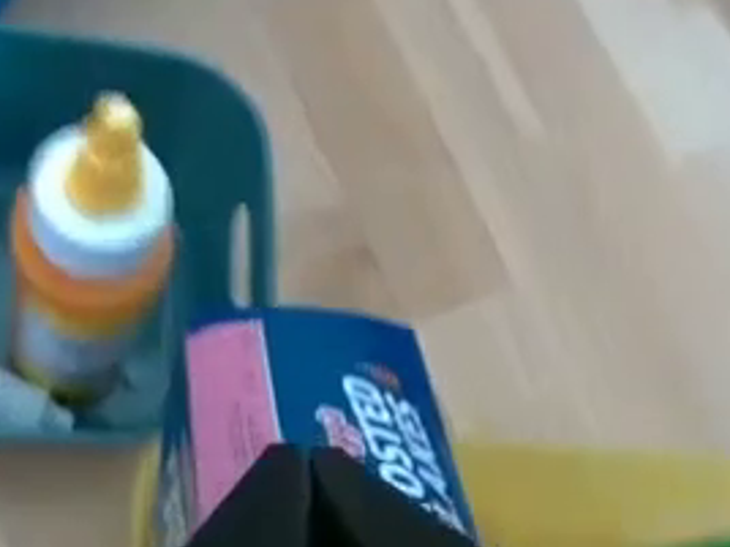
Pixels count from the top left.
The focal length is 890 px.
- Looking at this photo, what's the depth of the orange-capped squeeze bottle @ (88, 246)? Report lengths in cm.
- Approximately 16.5 centimeters.
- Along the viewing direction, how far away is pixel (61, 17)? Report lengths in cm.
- Approximately 30.0 centimeters.
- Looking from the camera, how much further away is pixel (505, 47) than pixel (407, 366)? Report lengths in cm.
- Approximately 22.7 centimeters.
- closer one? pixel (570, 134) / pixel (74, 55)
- Pixel (74, 55).
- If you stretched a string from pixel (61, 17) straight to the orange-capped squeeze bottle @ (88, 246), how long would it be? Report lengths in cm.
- Approximately 16.7 centimeters.
